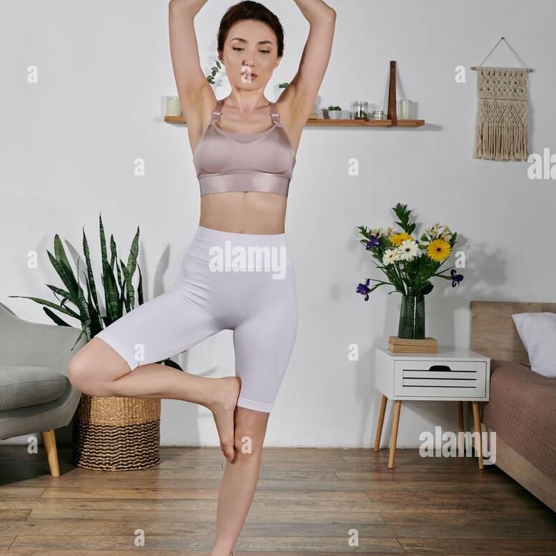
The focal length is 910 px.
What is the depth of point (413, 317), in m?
4.23
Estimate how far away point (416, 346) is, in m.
4.19
